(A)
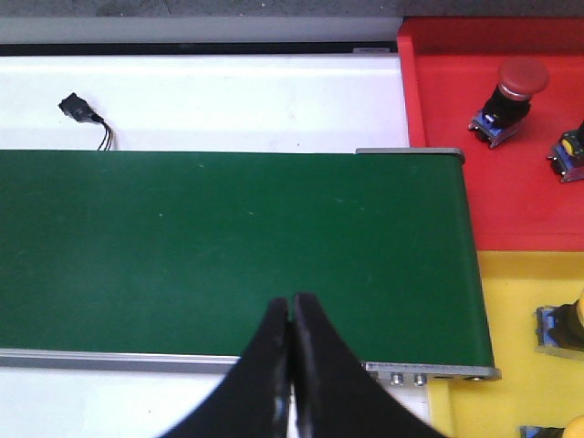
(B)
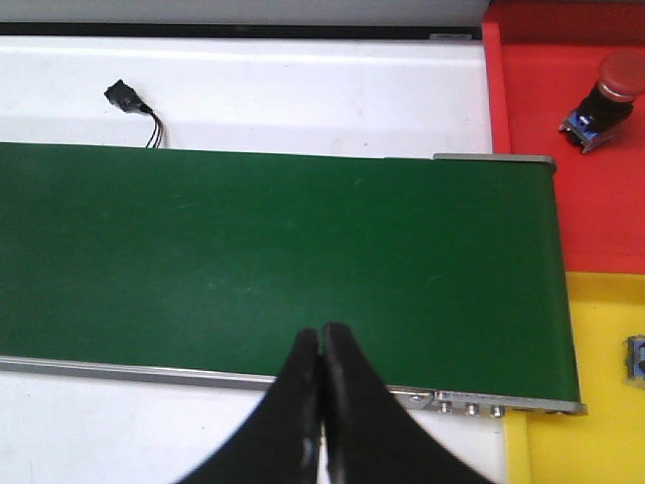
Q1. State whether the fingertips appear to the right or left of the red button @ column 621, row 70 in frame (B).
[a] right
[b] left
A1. b

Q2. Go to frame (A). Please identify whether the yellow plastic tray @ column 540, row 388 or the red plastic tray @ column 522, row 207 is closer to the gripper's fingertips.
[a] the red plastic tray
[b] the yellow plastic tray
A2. b

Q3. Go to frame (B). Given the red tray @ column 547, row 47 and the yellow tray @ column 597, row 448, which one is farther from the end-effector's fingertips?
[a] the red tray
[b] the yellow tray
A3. a

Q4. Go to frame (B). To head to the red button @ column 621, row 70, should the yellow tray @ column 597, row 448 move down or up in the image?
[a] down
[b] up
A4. b

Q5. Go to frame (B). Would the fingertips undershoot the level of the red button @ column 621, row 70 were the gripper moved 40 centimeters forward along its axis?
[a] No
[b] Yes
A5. a

